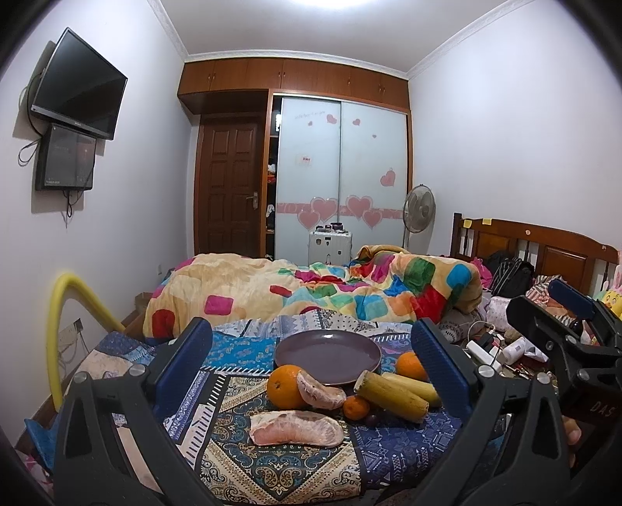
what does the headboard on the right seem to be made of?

it looks like it's made of wood.

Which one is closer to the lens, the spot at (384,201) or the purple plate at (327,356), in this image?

For the spot at (384,201) versus the purple plate at (327,356), closer to the camera is the purple plate at (327,356).

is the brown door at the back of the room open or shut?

the brown door is shut.

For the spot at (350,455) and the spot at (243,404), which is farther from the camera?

Depth comparison of the spot at (350,455) and the spot at (243,404): the farther is the spot at (243,404).

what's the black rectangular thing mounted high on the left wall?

a flat-screen tv

